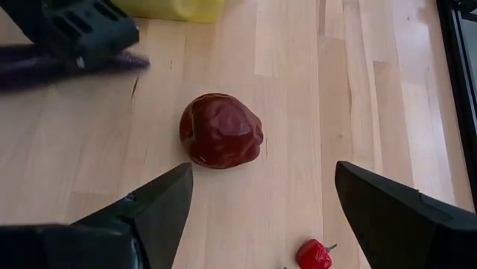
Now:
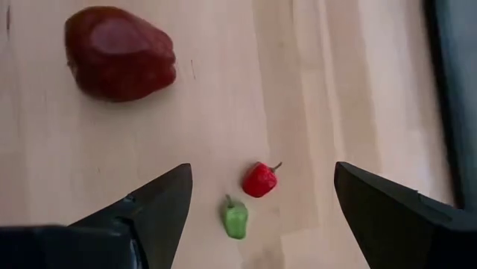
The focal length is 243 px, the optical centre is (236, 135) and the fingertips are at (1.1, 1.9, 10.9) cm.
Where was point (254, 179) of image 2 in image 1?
[311, 256]
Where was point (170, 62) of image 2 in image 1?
[259, 143]
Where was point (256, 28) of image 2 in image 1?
[320, 120]
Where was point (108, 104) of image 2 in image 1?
[201, 169]
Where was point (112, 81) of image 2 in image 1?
[217, 153]
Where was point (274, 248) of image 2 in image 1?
out of view
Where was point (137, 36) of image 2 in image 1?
[244, 122]
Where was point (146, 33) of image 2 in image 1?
[250, 120]
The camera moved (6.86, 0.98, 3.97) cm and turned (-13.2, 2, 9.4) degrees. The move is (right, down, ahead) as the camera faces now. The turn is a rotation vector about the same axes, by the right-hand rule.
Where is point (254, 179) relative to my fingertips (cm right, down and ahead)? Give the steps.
Same point in image 1: (311, 256)
Lens distortion: small
Without the rotation = (311, 256) rotated by (13.2, -2, -9.4) degrees = (309, 180)
Parallax in x = 309 − 254 = 55 px
Pixels from centre = 309 − 236 = 73 px
Depth = (focal length × move right − pixels from centre × move ahead) ÷ parallax = (243 × 6.86 − 73 × 3.97) ÷ 55 = (1666.98 − 289.81) ÷ 55 = 1377.17 ÷ 55 = 25.0 cm
Right of the camera = (x − centre x) × depth ÷ focal length = (254 − 236) × 25.0 ÷ 243 = 1.9 cm
Down from the camera = (y − centre y) × depth ÷ focal length = (179 − 135) × 25.0 ÷ 243 = 4.5 cm
From the fingertips = (right, down, depth) − fingertips = (1.9, 4.5, 25.0) − (1.1, 1.9, 10.9) = (0.8, 2.6, 14.1) cm
Would closing now pinch that exact spot? no
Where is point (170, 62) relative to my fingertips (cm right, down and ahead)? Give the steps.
Same point in image 1: (259, 143)
Lens distortion: small
Without the rotation = (259, 143) rotated by (13.2, -2, -9.4) degrees = (247, 83)
Parallax in x = 247 − 170 = 77 px
Pixels from centre = 247 − 236 = 11 px
Depth = (focal length × move right − pixels from centre × move ahead) ÷ parallax = (243 × 6.86 − 11 × 3.97) ÷ 77 = (1666.98 − 43.67) ÷ 77 = 1623.31 ÷ 77 = 21.1 cm
Right of the camera = (x − centre x) × depth ÷ focal length = (170 − 236) × 21.1 ÷ 243 = -5.7 cm
Down from the camera = (y − centre y) × depth ÷ focal length = (62 − 135) × 21.1 ÷ 243 = -6.3 cm
From the fingertips = (right, down, depth) − fingertips = (-5.7, -6.3, 21.1) − (1.1, 1.9, 10.9) = (-6.8, -8.2, 10.2) cm
Would closing now pinch that exact spot? no
